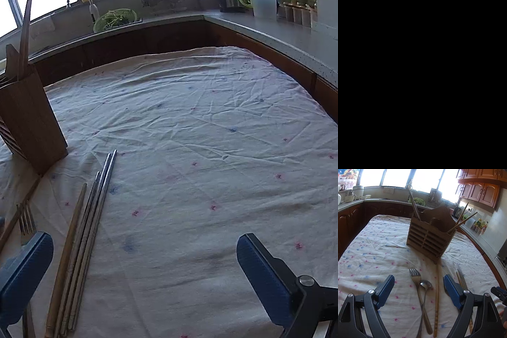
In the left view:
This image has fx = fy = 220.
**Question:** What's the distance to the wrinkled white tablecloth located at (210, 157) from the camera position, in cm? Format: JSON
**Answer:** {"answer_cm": 25.4}

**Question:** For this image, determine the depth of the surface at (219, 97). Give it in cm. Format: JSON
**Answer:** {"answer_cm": 35.4}

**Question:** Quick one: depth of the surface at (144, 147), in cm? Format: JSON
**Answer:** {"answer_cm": 28.4}

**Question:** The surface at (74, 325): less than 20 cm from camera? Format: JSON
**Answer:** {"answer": true}

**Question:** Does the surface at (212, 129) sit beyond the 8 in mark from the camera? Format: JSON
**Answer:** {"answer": true}

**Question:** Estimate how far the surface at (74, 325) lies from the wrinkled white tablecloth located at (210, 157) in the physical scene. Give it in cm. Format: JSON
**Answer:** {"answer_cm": 22.1}

